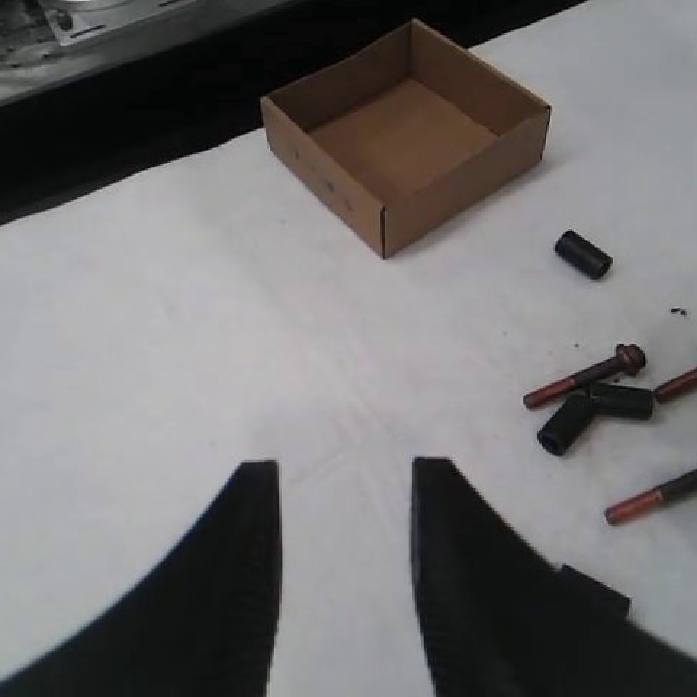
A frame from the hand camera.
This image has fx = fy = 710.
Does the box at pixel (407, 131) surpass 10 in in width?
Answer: No
